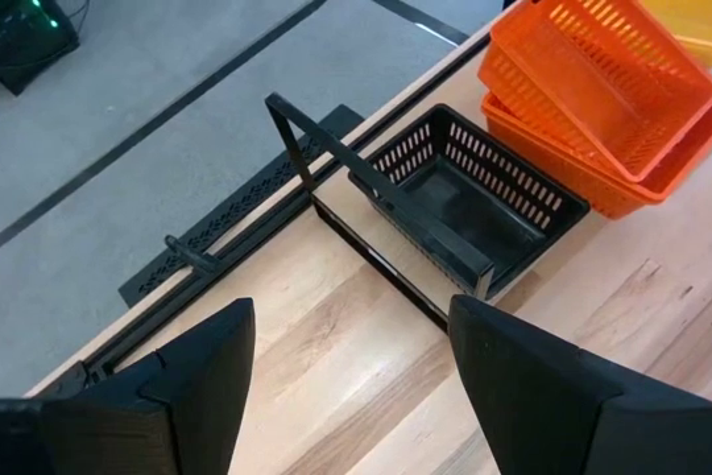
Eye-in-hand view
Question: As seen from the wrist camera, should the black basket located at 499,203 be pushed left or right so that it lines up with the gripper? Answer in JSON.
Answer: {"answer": "left"}

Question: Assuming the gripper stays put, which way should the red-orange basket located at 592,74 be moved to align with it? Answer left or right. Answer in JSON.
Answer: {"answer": "left"}

